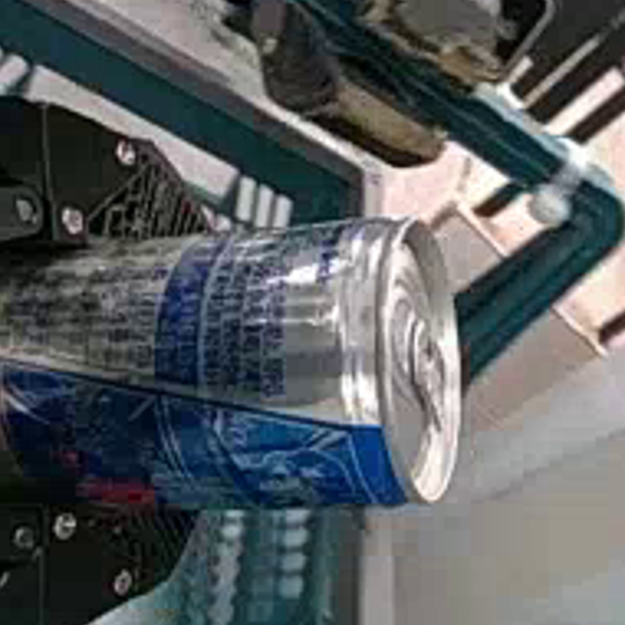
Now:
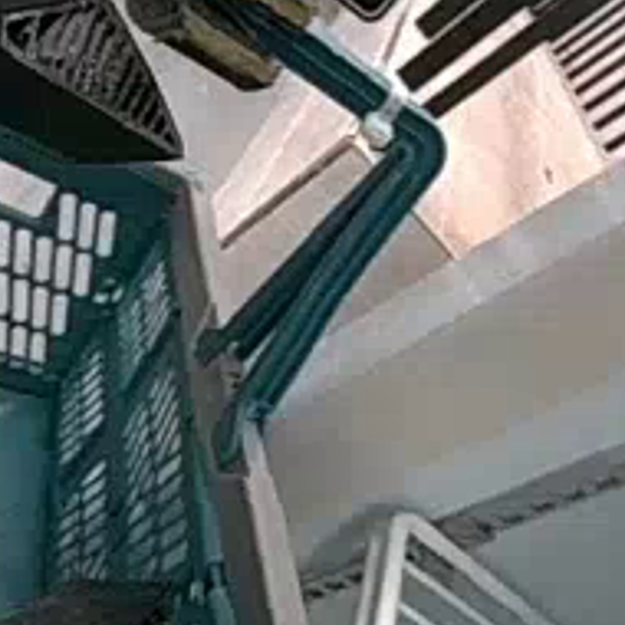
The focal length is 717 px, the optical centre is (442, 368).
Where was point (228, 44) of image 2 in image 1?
[387, 115]
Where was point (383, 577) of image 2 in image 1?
out of view
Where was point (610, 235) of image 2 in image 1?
out of view
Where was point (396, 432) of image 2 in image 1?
[562, 548]
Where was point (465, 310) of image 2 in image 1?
out of view
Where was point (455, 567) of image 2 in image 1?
out of view
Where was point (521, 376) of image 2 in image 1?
out of view
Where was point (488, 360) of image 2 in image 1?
out of view
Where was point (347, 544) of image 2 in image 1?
out of view
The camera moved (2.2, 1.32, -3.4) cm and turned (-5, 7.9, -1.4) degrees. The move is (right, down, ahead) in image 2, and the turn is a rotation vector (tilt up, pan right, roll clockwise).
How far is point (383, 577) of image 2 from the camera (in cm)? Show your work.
In image 1: out of view, so can't triangulate
Depth by eye ~ 25.4 cm
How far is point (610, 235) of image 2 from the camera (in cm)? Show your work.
In image 1: out of view, so can't triangulate
Depth by eye ~ 20.8 cm
